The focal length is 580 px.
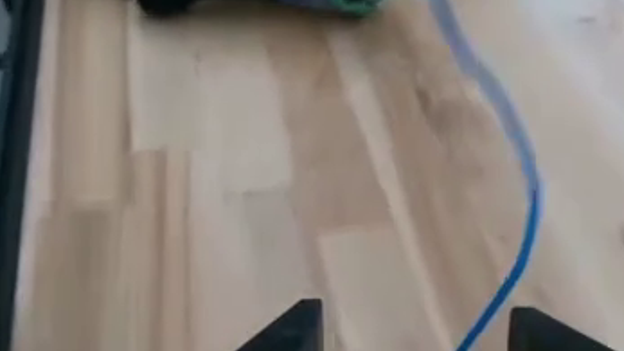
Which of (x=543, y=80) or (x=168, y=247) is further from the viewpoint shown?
(x=543, y=80)

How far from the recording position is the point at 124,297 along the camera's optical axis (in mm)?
272

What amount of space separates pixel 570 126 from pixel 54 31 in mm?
342

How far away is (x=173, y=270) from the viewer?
0.283 metres

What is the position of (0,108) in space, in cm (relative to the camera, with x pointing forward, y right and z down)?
(35.4, -17.7, -3.7)

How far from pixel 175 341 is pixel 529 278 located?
176 millimetres

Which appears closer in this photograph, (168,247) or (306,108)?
(168,247)

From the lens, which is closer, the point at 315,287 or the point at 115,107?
the point at 315,287

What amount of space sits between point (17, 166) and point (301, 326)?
0.281 meters

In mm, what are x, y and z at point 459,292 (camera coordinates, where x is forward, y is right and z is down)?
(280, 73, 58)

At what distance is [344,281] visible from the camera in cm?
28.2

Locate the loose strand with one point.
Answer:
(534, 204)

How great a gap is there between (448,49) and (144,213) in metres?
0.239

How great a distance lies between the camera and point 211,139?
34.4 cm

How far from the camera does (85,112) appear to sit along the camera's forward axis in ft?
1.163

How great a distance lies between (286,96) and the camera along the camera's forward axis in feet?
1.221

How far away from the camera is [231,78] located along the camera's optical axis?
38.1 centimetres

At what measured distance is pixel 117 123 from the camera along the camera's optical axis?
0.349m
